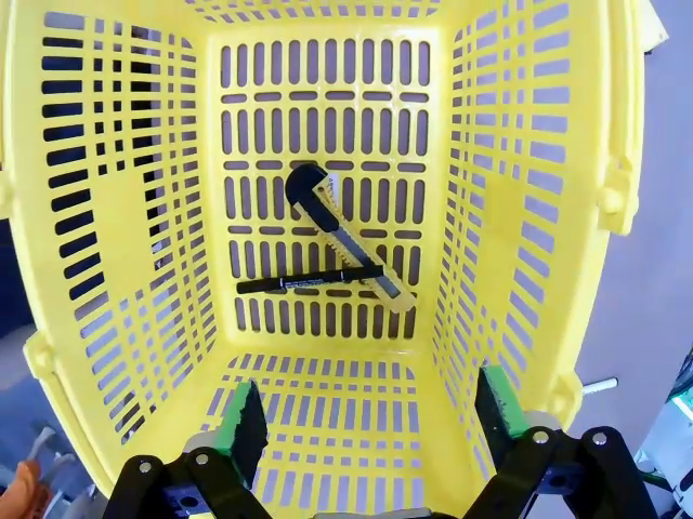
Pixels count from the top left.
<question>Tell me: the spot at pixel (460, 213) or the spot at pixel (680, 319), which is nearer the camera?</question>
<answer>The spot at pixel (460, 213).</answer>
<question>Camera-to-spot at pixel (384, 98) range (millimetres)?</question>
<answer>Around 274 millimetres.</answer>
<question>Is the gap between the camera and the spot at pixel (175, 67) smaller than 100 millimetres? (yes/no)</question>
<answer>No.</answer>
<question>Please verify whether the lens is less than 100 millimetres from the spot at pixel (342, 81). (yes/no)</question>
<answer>No.</answer>
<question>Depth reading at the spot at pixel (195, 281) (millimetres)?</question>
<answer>Around 299 millimetres.</answer>
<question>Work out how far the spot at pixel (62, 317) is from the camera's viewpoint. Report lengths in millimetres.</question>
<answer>Around 164 millimetres.</answer>
